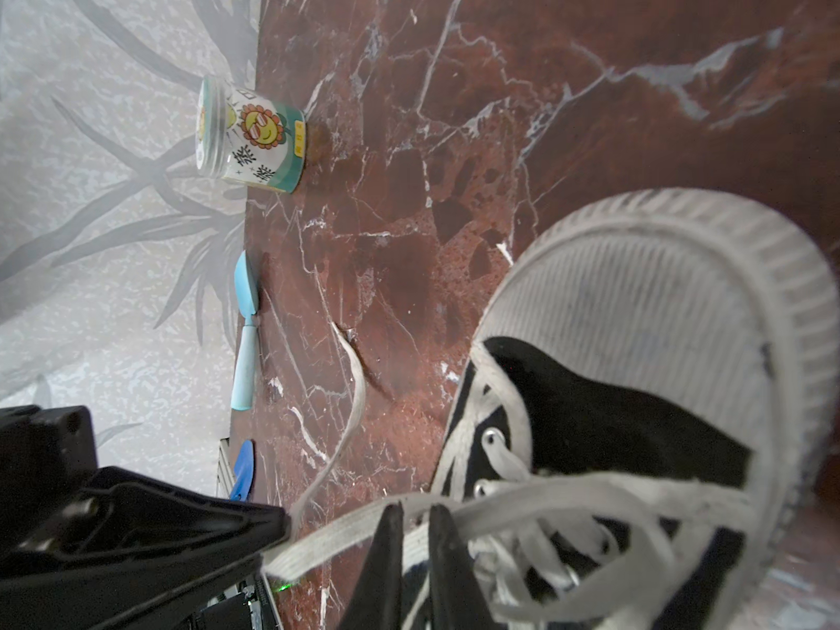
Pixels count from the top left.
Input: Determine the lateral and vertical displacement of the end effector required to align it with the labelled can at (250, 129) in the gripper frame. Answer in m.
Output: It's 0.141 m left and 0.085 m up in the gripper's frame.
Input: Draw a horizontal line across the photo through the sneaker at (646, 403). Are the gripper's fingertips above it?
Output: No.
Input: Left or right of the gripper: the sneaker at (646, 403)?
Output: The answer is right.
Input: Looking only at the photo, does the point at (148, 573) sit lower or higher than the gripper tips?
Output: The point at (148, 573) is lower in the photo.
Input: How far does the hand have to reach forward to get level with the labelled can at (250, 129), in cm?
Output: Still 30.1 cm.
